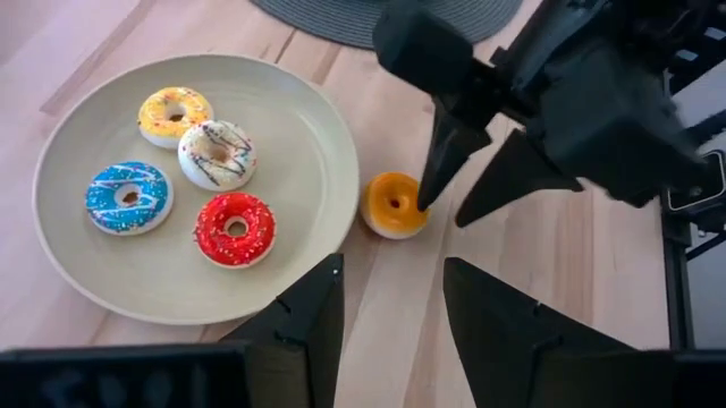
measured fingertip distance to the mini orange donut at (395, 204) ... 15.3 cm.
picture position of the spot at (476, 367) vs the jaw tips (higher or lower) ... Lower.
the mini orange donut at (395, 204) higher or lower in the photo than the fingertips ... Higher.
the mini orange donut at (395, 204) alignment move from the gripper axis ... 1.0 cm right, 3.1 cm down.
